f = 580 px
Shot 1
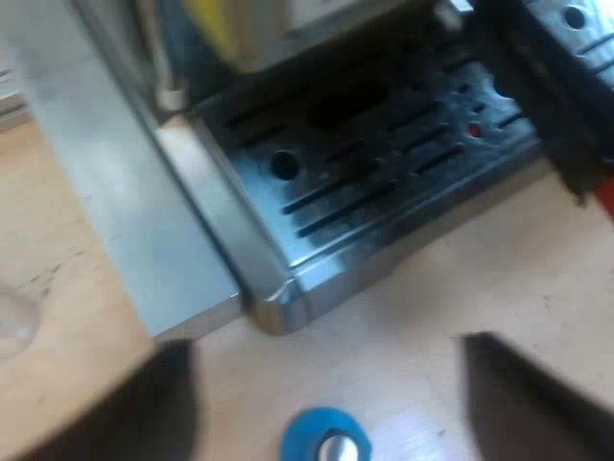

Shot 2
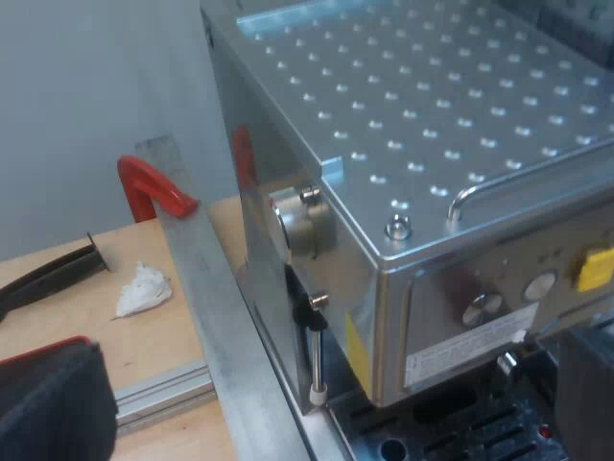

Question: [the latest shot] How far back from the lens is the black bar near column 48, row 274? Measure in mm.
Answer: about 624 mm

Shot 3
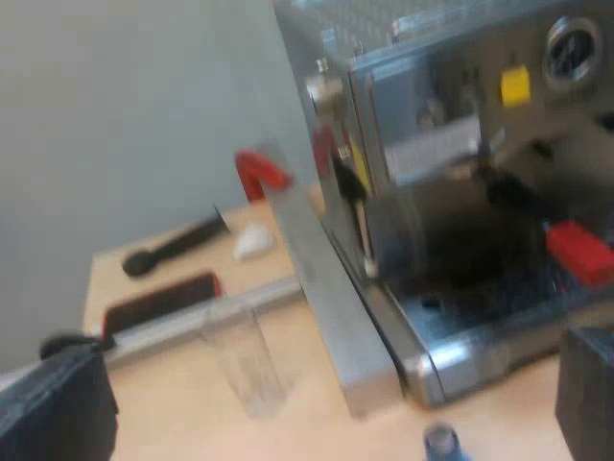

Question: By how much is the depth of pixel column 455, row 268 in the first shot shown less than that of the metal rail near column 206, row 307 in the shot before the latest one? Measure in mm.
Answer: 173 mm

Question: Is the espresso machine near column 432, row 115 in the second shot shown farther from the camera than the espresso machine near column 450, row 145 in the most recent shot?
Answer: no

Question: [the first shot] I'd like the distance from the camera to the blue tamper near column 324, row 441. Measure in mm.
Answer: about 266 mm

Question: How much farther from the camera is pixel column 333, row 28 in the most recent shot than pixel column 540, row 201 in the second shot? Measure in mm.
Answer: 200 mm

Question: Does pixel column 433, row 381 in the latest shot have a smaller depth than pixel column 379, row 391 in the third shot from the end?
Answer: no

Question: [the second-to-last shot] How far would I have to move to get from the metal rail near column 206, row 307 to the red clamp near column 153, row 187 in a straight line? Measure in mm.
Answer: about 181 mm

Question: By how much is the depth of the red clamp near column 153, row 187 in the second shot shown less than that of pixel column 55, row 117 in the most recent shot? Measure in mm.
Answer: 223 mm

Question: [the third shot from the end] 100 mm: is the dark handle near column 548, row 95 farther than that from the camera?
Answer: yes

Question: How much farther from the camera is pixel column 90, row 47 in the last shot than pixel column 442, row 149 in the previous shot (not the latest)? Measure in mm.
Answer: 602 mm

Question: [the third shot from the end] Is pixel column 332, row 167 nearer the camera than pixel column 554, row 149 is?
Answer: no

